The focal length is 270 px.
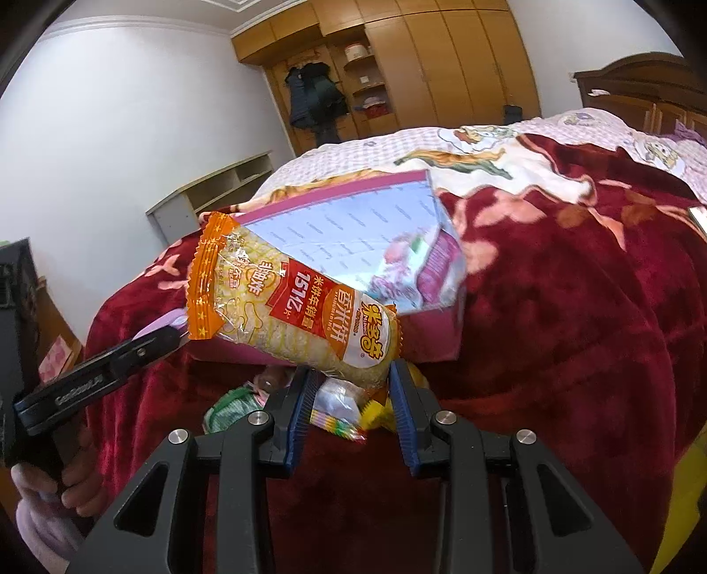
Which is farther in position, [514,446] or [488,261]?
[488,261]

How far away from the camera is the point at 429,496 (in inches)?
4.35

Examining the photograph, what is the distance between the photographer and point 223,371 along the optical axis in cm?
24.4

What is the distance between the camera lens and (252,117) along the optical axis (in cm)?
235.3

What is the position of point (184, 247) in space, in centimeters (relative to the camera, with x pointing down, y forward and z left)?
(-11.7, 54.9, 40.2)

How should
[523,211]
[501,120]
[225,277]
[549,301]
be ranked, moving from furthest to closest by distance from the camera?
[501,120] → [523,211] → [549,301] → [225,277]

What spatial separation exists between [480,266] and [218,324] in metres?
0.217

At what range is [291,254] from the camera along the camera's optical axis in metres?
0.348

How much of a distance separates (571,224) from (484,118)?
108.89 inches

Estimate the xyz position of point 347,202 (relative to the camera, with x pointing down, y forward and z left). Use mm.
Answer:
(-102, 284, 8)

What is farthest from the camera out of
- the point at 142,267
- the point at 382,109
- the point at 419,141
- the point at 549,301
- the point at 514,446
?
the point at 382,109

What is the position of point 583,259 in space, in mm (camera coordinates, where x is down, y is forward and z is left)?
(-27, 145, -168)

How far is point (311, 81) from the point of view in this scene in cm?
244.6

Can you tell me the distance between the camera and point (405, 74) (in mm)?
1992

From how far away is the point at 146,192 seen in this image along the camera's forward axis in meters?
1.265

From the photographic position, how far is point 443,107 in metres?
2.137

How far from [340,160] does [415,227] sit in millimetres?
774

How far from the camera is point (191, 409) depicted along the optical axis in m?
0.212

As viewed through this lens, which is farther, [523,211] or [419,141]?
[419,141]

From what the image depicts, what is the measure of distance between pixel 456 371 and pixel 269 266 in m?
0.140

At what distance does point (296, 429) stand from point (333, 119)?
3.523 m

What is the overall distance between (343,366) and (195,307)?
0.191 feet

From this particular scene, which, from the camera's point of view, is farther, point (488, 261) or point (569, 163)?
point (569, 163)
